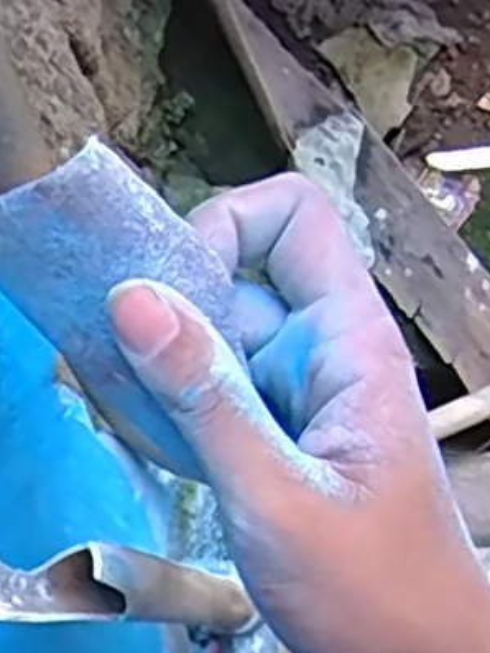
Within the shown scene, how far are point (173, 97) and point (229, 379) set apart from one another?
1.667 feet

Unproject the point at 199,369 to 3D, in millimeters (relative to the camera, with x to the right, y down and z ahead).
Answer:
(-10, 10, 224)

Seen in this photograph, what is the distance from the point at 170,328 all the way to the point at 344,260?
0.044 meters

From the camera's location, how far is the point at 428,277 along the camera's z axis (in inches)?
26.44

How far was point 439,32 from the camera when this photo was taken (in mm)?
706

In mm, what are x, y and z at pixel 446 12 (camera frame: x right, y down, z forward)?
(145, -224, 721)

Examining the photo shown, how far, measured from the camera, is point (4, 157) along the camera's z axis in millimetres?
329

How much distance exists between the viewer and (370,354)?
0.231 metres

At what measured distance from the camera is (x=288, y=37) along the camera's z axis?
2.347 feet

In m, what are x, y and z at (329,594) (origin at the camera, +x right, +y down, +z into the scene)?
(0.018, 0.058, 0.213)

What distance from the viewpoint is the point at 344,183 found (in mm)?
677

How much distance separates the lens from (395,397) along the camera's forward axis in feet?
0.747

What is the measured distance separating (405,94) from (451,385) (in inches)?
7.95

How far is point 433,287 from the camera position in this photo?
2.201 ft

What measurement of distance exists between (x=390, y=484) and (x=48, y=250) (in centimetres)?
9.1

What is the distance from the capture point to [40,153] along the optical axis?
33.5cm

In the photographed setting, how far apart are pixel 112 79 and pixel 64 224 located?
1.386ft

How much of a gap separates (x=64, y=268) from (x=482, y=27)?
56.5 centimetres
